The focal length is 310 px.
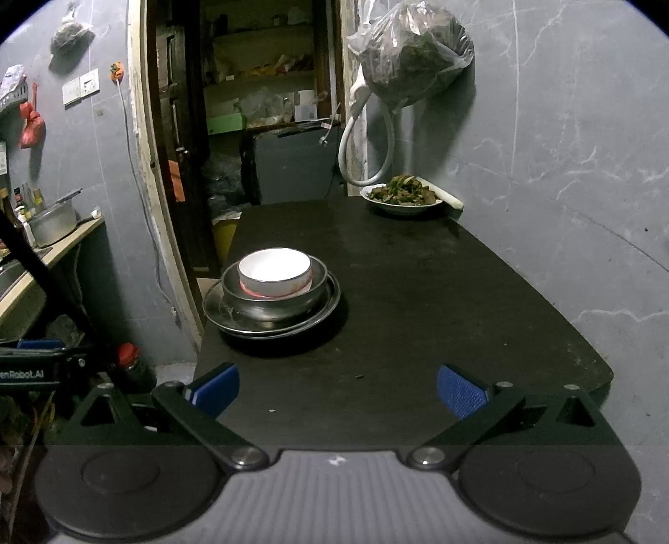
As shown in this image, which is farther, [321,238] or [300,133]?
[300,133]

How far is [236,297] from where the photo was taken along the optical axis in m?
0.34

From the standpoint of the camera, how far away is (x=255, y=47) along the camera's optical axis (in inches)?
64.25

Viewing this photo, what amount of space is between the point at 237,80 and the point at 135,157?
135.6cm

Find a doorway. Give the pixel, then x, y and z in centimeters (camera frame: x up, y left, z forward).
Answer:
[251,126], at (115.5, 63.1, 193.6)

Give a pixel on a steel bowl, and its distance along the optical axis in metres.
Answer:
(274,303), 0.332 metres

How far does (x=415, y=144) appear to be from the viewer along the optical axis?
2.649ft

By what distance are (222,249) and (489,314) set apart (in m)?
1.88

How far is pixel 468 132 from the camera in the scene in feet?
1.77

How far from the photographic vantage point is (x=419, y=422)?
25.6 cm

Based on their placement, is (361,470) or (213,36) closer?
(361,470)

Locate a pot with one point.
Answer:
[52, 224]

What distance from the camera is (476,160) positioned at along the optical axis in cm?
54.3

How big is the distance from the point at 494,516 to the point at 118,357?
4.681 ft

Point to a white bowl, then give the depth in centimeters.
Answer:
(275,268), 35.5 centimeters

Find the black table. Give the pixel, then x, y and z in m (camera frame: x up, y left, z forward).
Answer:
(418, 293), at (-0.007, -0.111, 0.430)

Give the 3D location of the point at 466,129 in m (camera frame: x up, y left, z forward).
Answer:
(0.331, -0.262, 0.549)

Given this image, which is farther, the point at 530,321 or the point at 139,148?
the point at 139,148

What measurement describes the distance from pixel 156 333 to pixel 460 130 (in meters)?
1.37

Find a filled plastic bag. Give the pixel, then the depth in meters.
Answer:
[412,57], 0.463 meters

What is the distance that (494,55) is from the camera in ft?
1.25

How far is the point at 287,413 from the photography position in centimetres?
27.1

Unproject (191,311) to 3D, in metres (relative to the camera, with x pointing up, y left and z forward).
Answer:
(-0.095, 0.629, 1.214)
